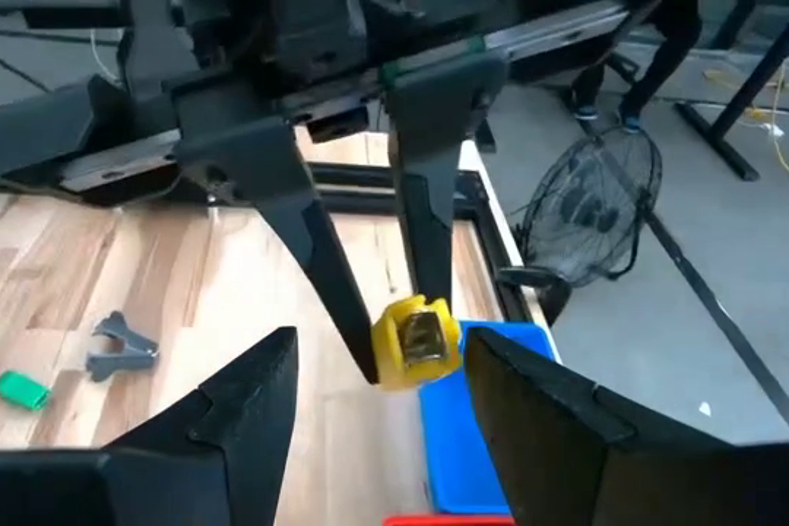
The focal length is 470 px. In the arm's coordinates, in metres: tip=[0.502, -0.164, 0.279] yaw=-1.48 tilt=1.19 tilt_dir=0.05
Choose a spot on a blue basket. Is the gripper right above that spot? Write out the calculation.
Blue basket: pixel (462, 475)
Going straight down, the gripper lands at: (388, 342)
Gap right in the picture: about 0.113 m
Gap up in the picture: about 0.090 m, ignoring height (the point only appears below the landing spot because of the viewpoint)
Picture right, in the arm's axes = (cos(yaw), sin(yaw)) = (cos(-1.48), sin(-1.48)) = (0.091, -0.996)
Picture up, in the arm's axes = (-sin(yaw), cos(yaw)) = (0.996, 0.091)
Move = gap right * picture right + gap up * picture up = 0.113 * (0.091, -0.996) + 0.090 * (0.996, 0.091) = (0.100, -0.104) m
Target = tip + move = (0.502, -0.164) + (0.100, -0.104) = (0.602, -0.268) m
Length of the move = sqrt(0.100^2 + (-0.104)^2) = 0.144 m
Lined up (within 0.02 m)? 0.144 >= 0.02, so no
